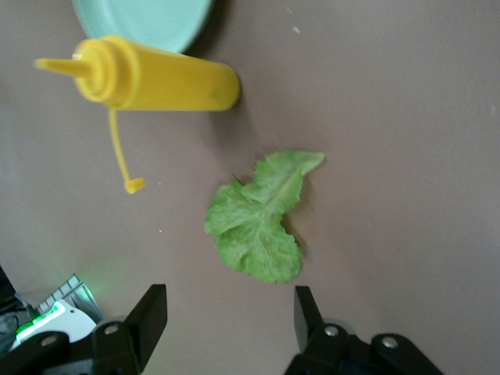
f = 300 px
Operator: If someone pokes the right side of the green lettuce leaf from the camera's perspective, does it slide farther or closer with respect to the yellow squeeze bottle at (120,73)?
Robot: Closer
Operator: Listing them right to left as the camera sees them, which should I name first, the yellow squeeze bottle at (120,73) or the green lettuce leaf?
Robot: The green lettuce leaf
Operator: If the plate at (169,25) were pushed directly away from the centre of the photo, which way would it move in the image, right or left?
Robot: Left
